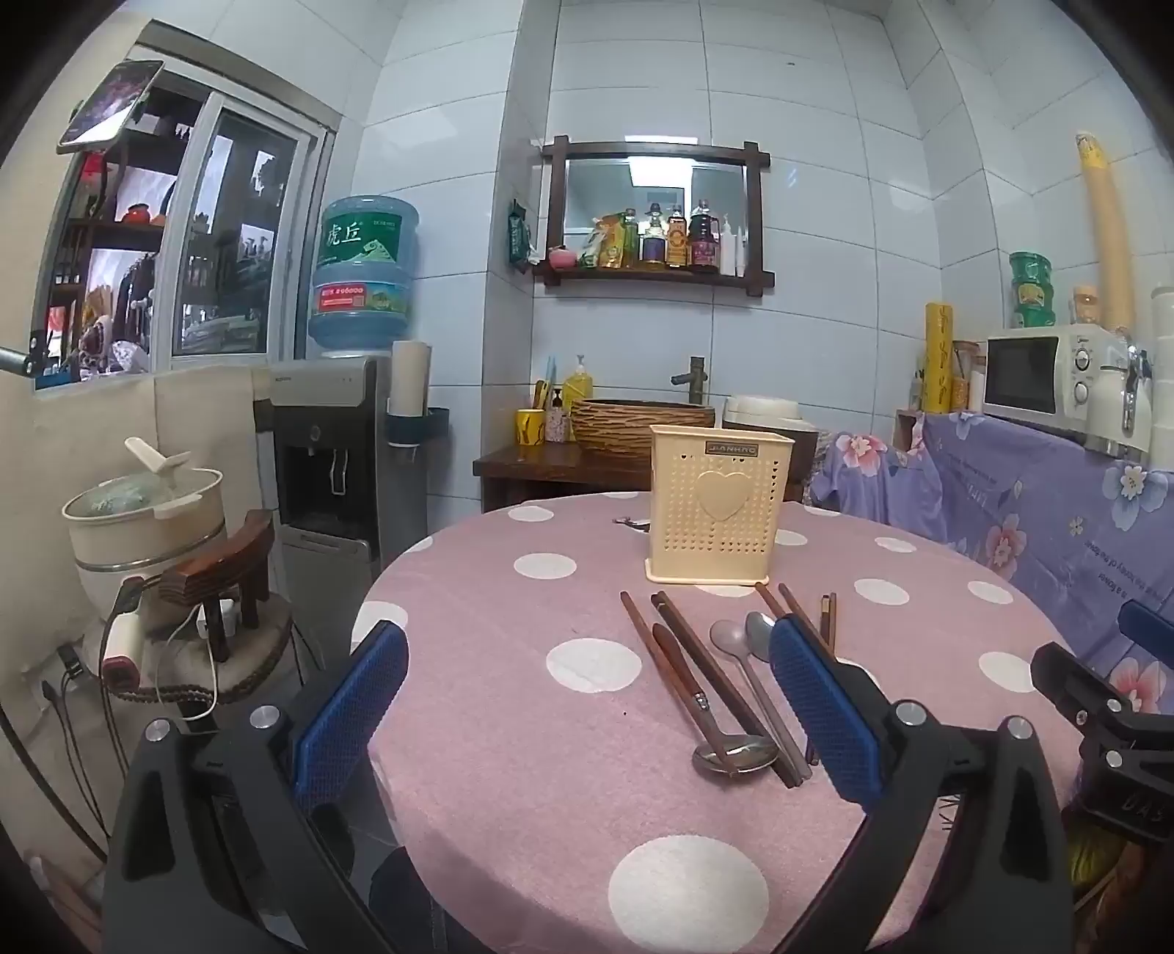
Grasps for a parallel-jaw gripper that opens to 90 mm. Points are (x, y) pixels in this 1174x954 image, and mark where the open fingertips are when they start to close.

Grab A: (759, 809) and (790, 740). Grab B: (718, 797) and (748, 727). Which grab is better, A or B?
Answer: B

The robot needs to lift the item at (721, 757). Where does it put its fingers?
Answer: [[718, 795], [753, 729]]

